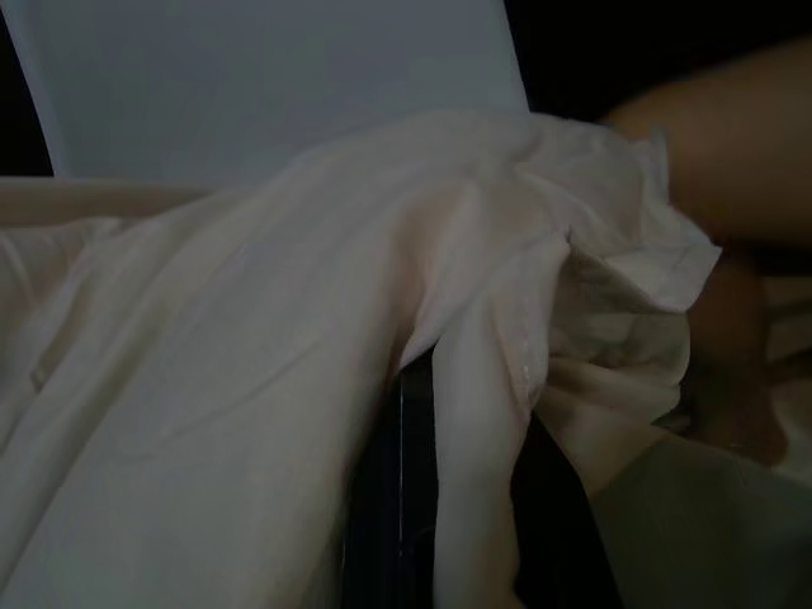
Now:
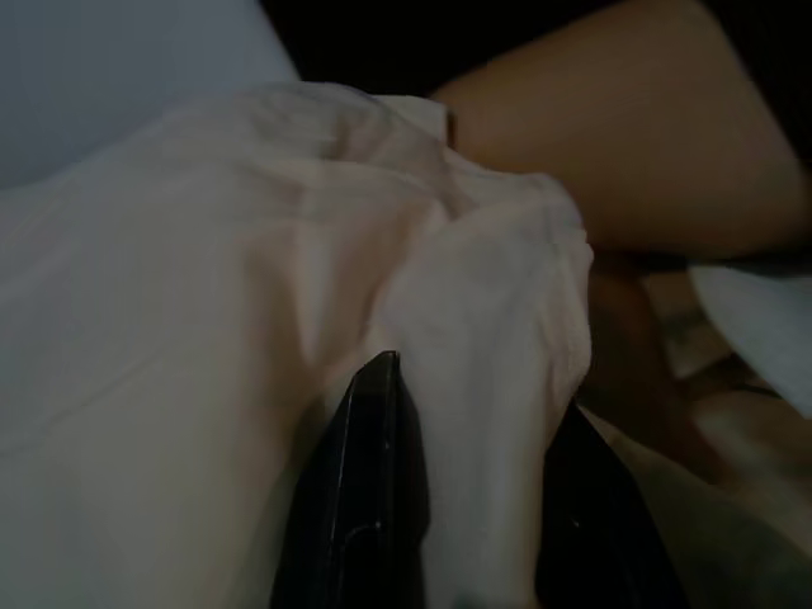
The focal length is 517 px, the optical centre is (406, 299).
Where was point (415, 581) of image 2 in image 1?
on the gripper
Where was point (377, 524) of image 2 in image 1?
on the gripper
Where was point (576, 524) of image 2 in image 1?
on the gripper
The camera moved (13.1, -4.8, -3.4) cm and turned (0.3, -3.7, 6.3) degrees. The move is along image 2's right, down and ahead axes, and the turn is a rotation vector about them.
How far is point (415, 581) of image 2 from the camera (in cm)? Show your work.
In image 1: it moves with the camera, so can't triangulate
Estimated depth ≈ 6.5 cm
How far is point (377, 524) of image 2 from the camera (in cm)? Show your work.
In image 1: it moves with the camera, so can't triangulate
Estimated depth ≈ 6.6 cm
